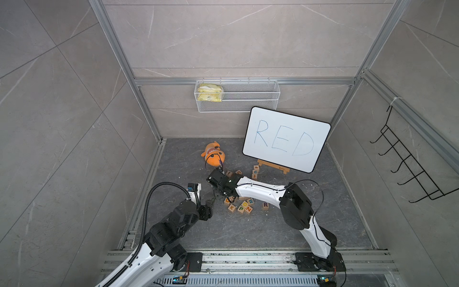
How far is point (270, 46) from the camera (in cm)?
82.0
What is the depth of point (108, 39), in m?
0.772
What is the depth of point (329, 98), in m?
1.040
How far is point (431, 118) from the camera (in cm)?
61.9
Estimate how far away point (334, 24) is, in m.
0.757
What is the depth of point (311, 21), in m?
0.749
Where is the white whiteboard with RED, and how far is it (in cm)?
(272, 136), 97.3 cm
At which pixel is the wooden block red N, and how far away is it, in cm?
(248, 209), 87.5 cm
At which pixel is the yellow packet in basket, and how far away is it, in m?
(212, 93), 0.894 m
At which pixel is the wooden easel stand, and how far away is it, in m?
(285, 170), 1.010 m
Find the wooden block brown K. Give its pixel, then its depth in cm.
(232, 207), 88.1 cm
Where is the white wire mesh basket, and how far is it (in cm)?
(220, 95), 89.4 cm
